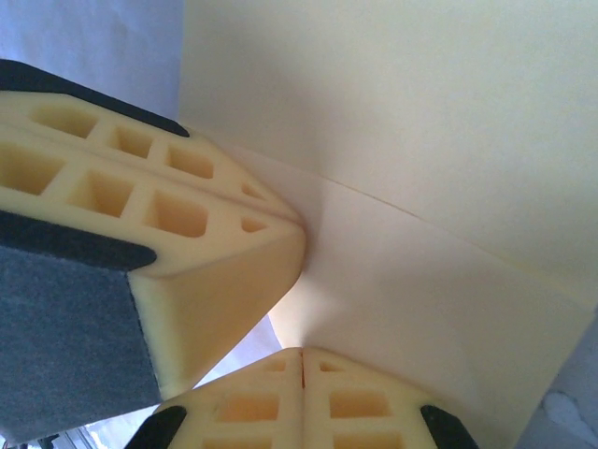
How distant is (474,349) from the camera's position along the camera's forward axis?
66 mm

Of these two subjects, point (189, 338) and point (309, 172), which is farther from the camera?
point (309, 172)

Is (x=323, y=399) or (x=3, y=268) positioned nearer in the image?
(x=3, y=268)

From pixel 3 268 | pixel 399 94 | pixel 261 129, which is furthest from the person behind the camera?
pixel 261 129

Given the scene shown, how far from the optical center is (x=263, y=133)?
87 millimetres

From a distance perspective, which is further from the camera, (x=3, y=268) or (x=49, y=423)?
(x=49, y=423)

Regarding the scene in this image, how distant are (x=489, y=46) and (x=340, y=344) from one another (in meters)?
0.065

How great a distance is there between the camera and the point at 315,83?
7.5cm

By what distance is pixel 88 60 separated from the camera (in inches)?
5.23

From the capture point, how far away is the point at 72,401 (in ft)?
0.212

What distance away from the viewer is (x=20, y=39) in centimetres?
16.9

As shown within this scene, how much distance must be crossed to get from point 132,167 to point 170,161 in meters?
0.014

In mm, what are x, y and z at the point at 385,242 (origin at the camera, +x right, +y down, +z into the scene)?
(17, 3, 73)

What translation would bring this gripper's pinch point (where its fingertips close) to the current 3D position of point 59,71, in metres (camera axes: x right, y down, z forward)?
(-0.099, -0.100, 0.056)

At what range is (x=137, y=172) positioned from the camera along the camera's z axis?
0.216 feet

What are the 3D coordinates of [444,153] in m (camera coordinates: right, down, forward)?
(0.025, -0.013, 0.062)

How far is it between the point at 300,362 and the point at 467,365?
3.4 cm

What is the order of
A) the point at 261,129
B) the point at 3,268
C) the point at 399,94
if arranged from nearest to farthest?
the point at 3,268, the point at 399,94, the point at 261,129

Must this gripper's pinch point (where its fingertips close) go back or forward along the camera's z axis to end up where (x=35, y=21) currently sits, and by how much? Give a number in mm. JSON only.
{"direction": "forward", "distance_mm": 61}

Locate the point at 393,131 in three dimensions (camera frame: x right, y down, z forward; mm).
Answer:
(17, -18, 67)

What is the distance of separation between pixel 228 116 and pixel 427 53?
0.051 metres

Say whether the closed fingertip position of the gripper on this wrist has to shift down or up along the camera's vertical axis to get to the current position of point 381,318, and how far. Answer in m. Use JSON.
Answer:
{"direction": "up", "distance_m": 0.017}

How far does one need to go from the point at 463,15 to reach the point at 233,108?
55mm

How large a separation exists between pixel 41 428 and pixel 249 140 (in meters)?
0.073

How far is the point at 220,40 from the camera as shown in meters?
0.089

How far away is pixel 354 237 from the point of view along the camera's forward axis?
0.252ft

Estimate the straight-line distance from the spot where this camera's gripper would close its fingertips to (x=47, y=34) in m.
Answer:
0.166
